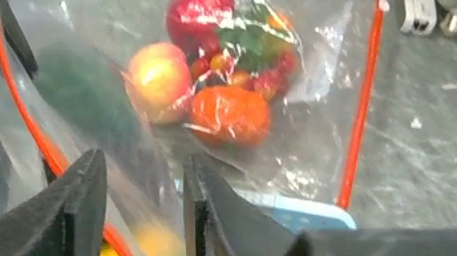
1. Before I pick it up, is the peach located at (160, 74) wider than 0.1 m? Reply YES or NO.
NO
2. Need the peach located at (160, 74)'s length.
around 8.3 cm
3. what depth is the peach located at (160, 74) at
Estimated at 51.0 cm.
